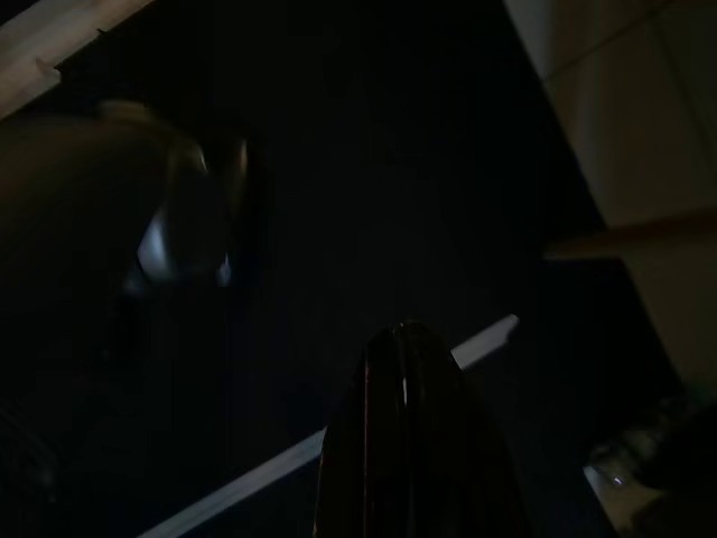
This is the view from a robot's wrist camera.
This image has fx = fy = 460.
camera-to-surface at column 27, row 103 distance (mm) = 624
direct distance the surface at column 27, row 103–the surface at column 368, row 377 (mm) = 750
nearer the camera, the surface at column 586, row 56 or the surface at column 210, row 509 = surface at column 586, row 56
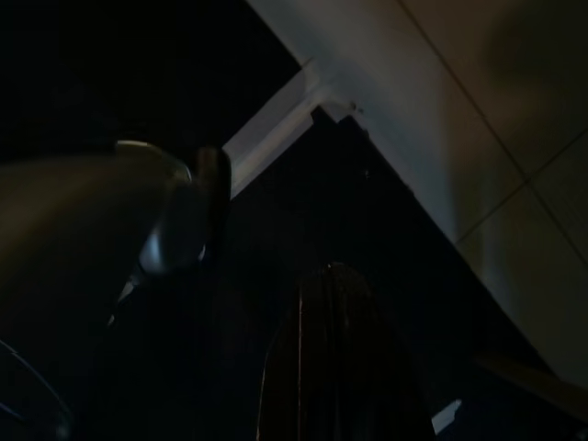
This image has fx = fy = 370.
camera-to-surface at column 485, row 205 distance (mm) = 607
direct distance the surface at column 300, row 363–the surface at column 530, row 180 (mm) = 660
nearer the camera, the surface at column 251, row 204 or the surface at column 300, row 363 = surface at column 300, row 363
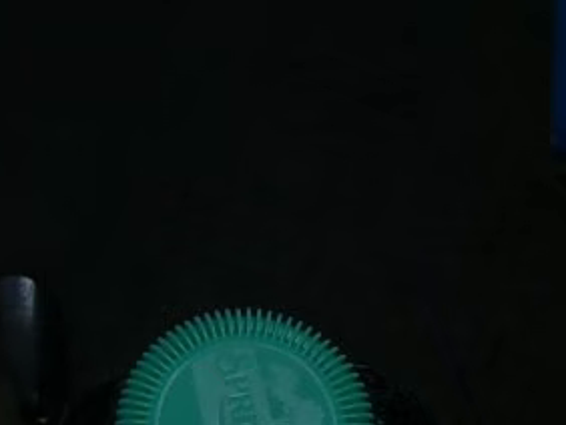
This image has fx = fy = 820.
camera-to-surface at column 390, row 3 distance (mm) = 657
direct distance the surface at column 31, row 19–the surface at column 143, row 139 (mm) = 126
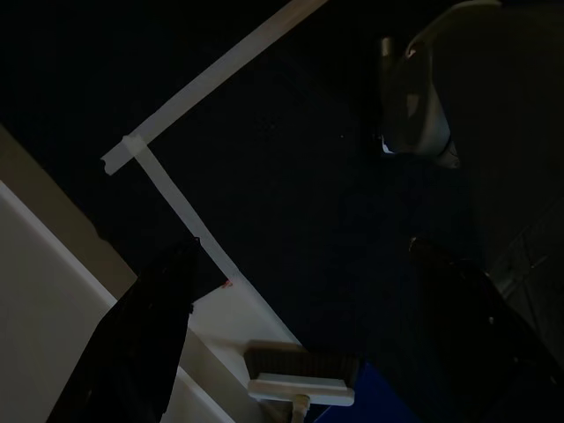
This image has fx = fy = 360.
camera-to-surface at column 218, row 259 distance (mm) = 707
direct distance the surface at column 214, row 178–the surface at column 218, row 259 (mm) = 167
